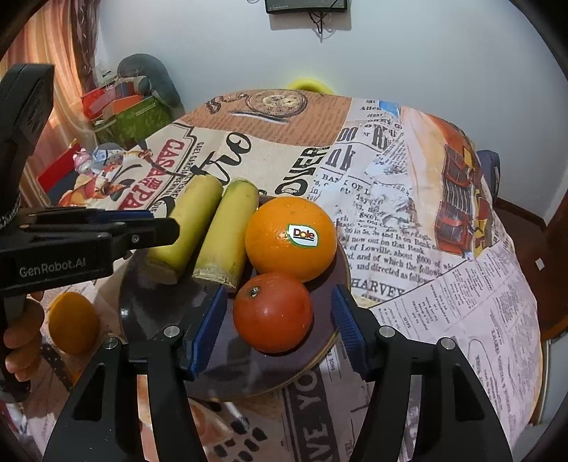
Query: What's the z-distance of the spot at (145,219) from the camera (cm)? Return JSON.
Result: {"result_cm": 11.7}
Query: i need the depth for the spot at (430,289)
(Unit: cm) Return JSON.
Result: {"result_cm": 15.3}
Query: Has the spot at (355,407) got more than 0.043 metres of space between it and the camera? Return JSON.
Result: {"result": true}
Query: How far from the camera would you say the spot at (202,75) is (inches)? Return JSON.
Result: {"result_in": 41.5}
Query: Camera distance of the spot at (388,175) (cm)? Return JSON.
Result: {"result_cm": 25.3}
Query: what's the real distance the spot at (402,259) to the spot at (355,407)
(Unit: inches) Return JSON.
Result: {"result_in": 5.2}
